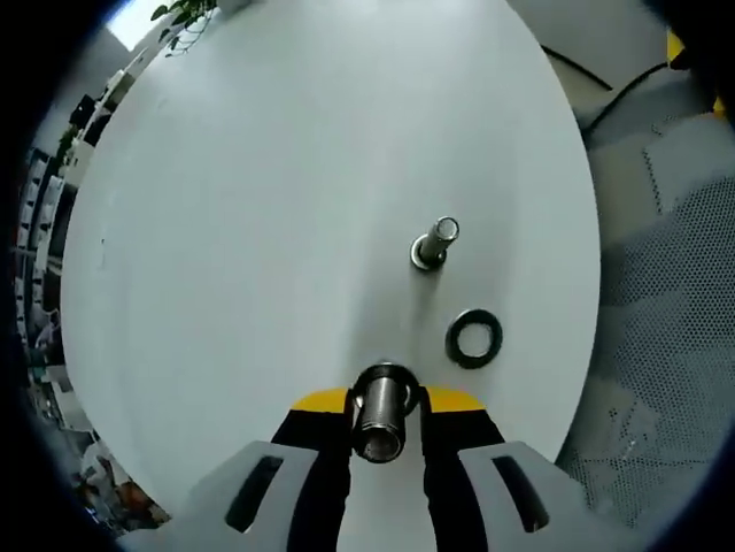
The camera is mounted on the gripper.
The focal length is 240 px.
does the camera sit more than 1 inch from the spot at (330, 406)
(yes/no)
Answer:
yes
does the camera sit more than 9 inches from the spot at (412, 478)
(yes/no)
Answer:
no
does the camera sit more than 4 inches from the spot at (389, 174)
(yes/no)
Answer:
yes
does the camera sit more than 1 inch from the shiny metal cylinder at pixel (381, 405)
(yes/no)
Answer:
yes
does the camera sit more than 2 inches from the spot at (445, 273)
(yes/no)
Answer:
yes
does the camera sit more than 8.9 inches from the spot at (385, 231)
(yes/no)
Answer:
no
